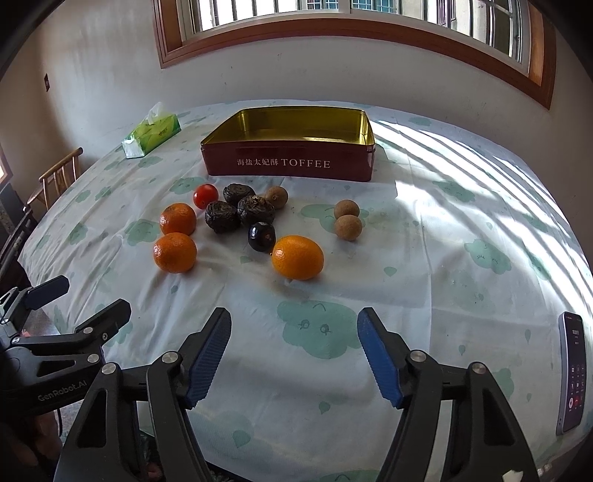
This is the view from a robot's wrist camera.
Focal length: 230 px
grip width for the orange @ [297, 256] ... 0.040 m
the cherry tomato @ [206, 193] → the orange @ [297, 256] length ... 0.141 m
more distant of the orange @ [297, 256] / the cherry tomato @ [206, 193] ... The cherry tomato
